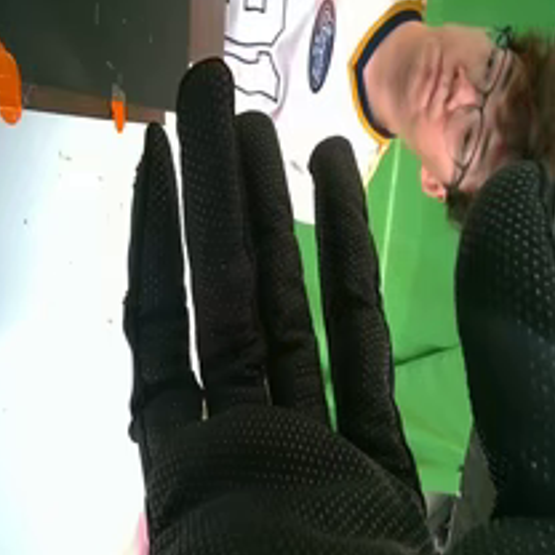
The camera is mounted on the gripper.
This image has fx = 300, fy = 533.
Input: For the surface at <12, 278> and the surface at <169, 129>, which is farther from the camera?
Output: surface at <169, 129>
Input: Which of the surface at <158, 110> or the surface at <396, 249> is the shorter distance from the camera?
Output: surface at <158, 110>
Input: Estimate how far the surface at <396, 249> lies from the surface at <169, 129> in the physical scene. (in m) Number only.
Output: 1.270
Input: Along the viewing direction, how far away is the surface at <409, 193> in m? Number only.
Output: 1.356
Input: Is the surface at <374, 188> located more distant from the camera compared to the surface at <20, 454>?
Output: Yep
